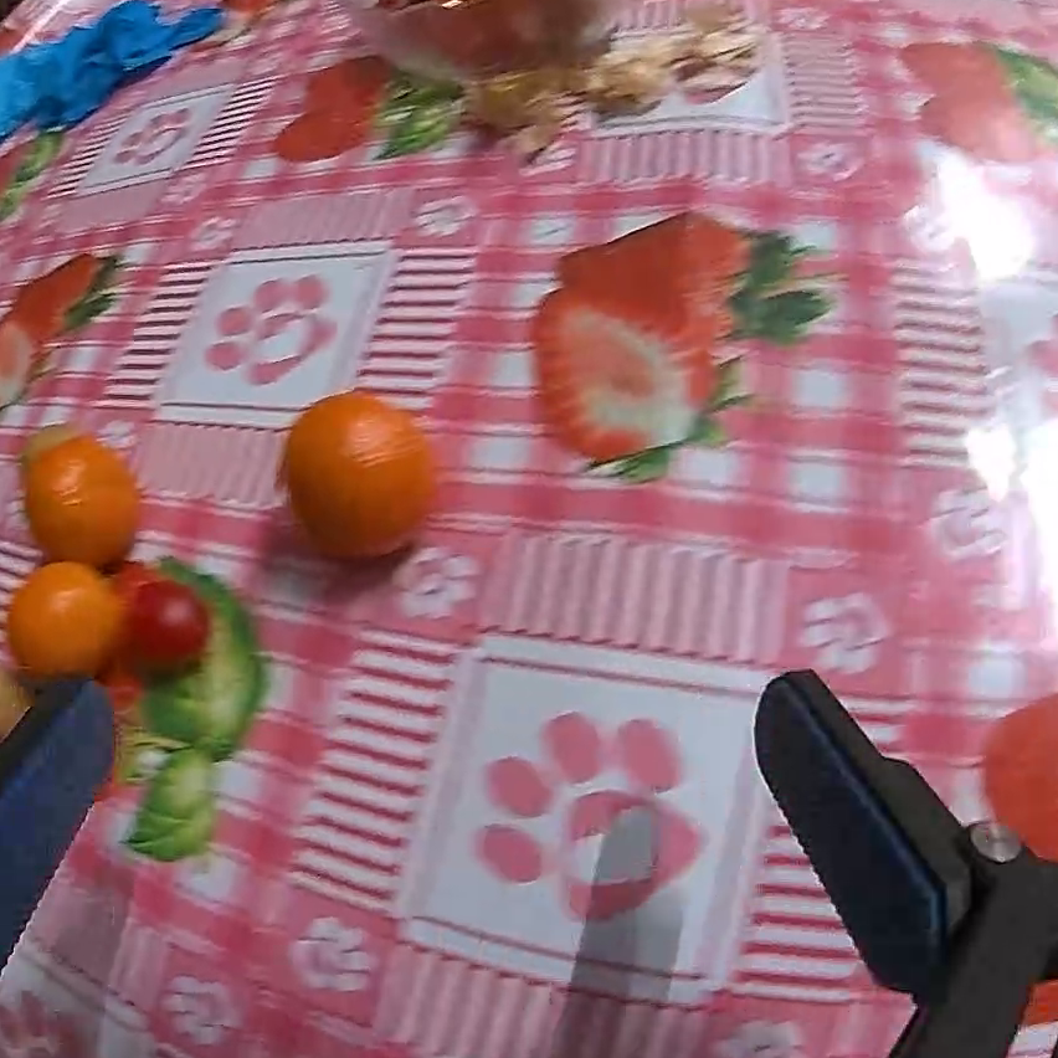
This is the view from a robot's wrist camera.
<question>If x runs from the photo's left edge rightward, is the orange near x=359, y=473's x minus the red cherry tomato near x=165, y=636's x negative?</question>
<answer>no</answer>
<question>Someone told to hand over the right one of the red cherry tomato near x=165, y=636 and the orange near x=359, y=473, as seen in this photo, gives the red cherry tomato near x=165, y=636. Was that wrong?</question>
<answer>yes</answer>
